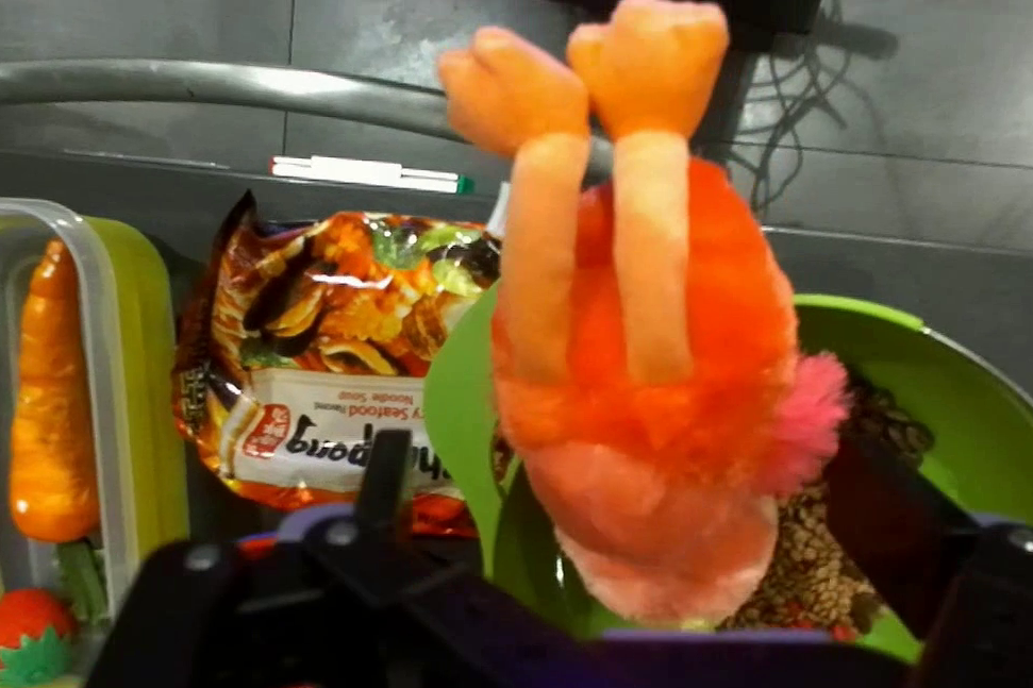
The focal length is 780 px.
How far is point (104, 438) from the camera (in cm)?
30.4
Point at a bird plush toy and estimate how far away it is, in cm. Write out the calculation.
Location: (672, 414)
Edges: (492, 347), (789, 285)
Size in the image = √((789 − 492)² + (347 − 285)²) = 303 px
True size ≈ 7.4 cm
Depth = focal length × true size ÷ size in the image = 780 × 7.4 ÷ 303 = 19.0 cm
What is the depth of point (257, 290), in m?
0.297
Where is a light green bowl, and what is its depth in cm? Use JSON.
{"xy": [1003, 464], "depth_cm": 26.3}
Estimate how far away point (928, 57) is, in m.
1.080
